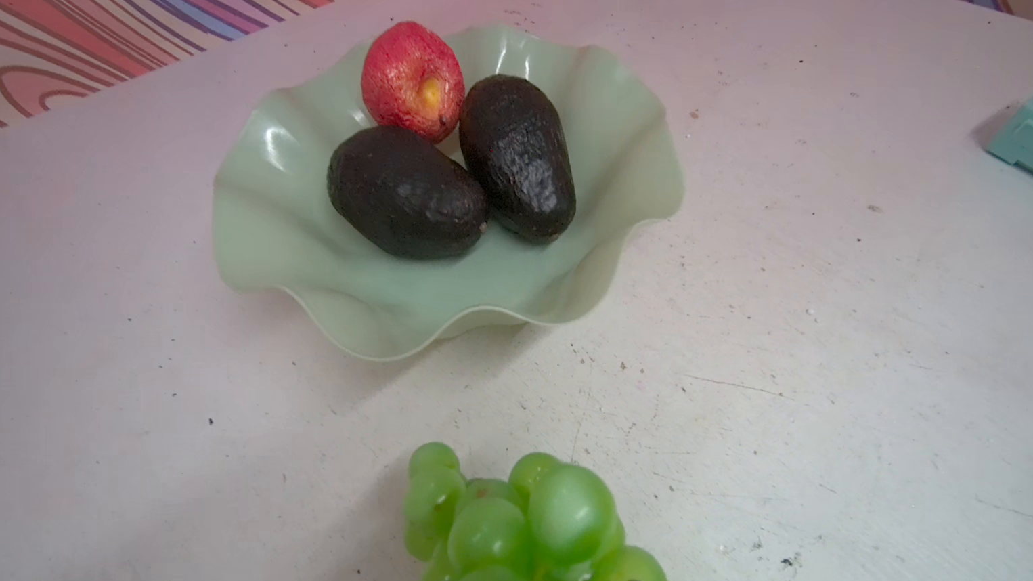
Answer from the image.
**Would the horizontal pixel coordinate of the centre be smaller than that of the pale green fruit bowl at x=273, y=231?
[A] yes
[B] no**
B

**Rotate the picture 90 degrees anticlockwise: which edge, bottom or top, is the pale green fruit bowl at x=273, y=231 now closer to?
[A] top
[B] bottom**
B

